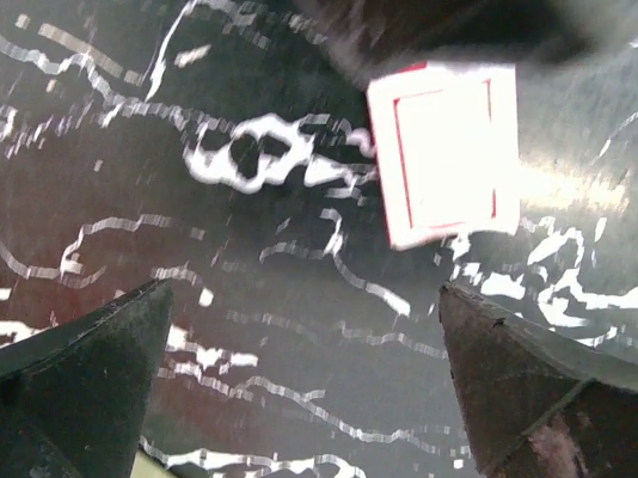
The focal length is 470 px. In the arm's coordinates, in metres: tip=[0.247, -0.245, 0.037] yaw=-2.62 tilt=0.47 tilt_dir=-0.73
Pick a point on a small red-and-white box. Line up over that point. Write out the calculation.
Small red-and-white box: pixel (443, 118)
Going straight down, the gripper lands at: (311, 257)
Gap right in the picture ≈ 0.040 m
Gap up in the picture ≈ 0.052 m
Picture right, in the arm's axes = (cos(yaw), sin(yaw)) = (cos(-2.62), sin(-2.62)) = (-0.867, -0.498)
Picture up, in the arm's axes = (-sin(yaw), cos(yaw)) = (0.498, -0.867)
Move = gap right × picture right + gap up × picture up = 0.040 × (-0.867, -0.498) + 0.052 × (0.498, -0.867) = (-0.009, -0.065) m
Goal = tip + move = (0.247, -0.245) + (-0.009, -0.065) = (0.238, -0.310) m
Length of the move = √((-0.009)² + (-0.065)²) = 0.066 m
Lined up before the move (within 0.02 m)? 0.066 ≥ 0.02, so no
